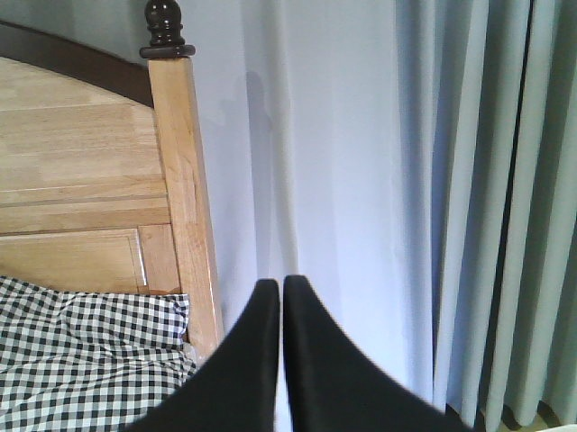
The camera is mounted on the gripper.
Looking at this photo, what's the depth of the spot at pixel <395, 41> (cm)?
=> 84.8
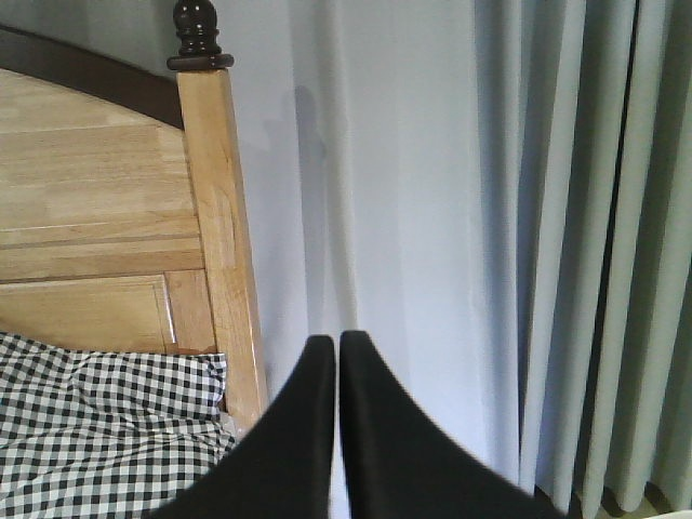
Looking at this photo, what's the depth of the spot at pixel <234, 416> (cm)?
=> 89.4
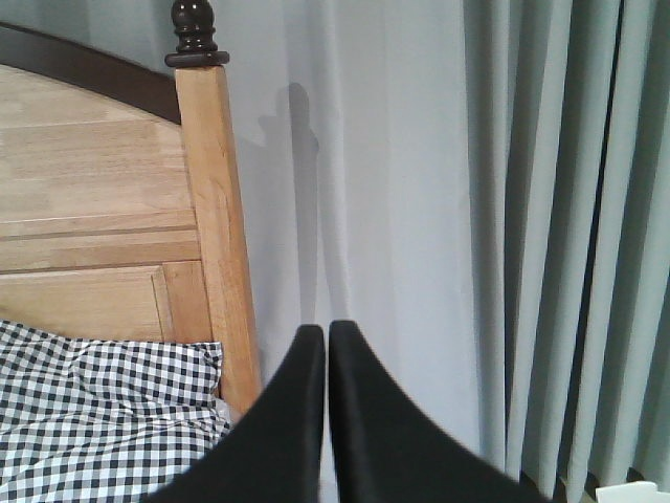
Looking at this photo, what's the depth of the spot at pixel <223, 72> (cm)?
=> 69.9
